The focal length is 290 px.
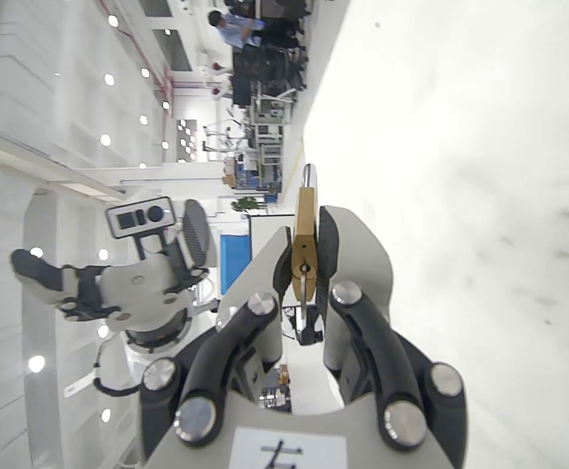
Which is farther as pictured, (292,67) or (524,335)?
(292,67)

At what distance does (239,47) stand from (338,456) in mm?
4665

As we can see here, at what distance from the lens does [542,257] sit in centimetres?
15.6

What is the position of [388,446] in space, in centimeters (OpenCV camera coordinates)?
(2.5, 5.0, 6.6)

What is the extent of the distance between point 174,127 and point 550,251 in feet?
24.134

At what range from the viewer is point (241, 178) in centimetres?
594.5

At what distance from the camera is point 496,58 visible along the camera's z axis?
17.0cm

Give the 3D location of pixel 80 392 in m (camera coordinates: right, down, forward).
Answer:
(-3.748, 2.907, 4.981)

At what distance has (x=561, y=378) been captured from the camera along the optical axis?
151 millimetres

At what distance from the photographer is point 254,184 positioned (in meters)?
6.052

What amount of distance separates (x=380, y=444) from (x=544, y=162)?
17.3cm

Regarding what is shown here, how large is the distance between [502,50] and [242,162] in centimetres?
605.8

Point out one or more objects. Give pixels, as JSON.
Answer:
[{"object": "padlock", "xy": [304, 211]}, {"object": "small round keyhole", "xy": [304, 270]}]

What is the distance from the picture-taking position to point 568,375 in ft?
0.483

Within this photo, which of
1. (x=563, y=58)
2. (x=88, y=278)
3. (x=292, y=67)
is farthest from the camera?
(x=292, y=67)

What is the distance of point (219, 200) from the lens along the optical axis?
6238mm

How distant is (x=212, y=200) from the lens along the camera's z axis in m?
6.232

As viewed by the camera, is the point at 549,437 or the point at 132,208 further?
the point at 132,208
